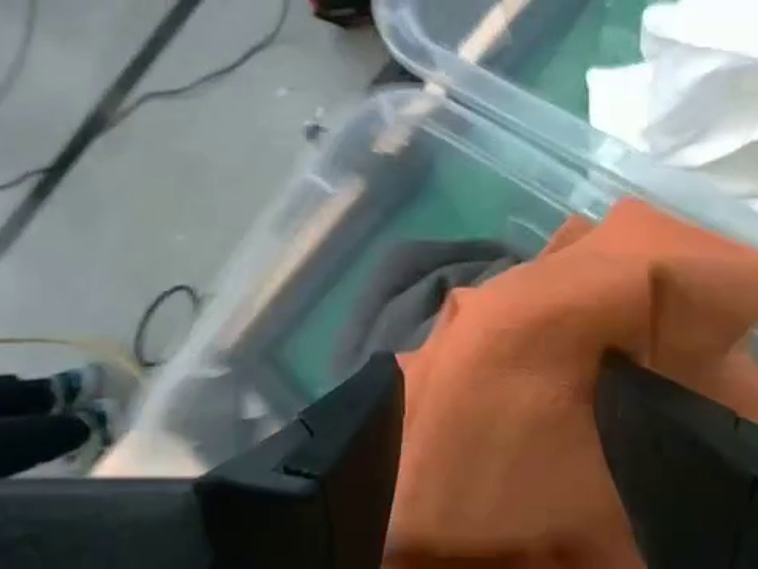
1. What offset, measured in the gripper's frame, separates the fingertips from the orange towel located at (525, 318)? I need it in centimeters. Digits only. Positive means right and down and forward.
[0.6, -1.3, 0.2]
